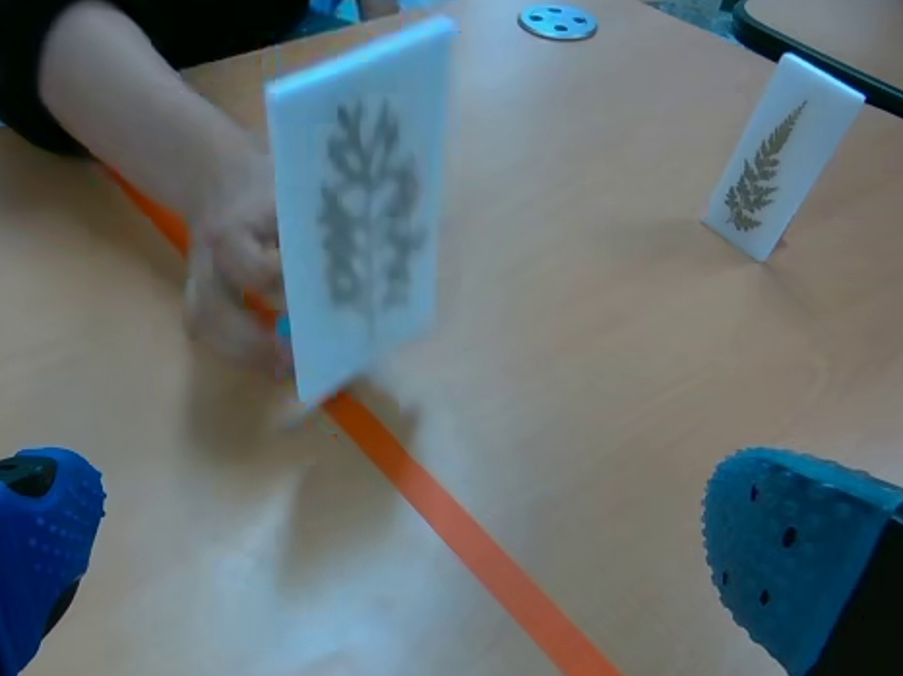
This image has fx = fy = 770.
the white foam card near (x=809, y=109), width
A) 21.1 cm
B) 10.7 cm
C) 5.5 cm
C)
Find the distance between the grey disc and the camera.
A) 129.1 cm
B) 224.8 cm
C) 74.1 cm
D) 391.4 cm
C)
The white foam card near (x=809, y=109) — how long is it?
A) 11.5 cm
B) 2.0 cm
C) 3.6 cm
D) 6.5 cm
A)
